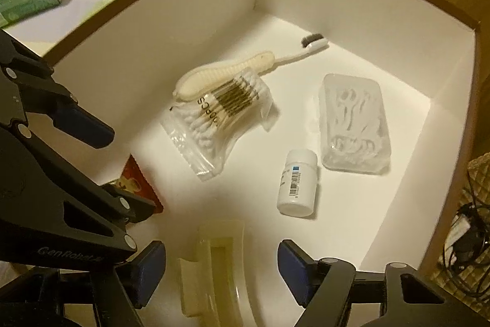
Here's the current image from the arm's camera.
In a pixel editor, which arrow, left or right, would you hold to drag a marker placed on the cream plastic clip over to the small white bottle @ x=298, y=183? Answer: right
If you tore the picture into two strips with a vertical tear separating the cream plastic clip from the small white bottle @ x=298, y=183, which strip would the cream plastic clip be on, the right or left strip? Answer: left
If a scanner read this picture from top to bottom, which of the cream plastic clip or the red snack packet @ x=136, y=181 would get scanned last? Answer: the cream plastic clip
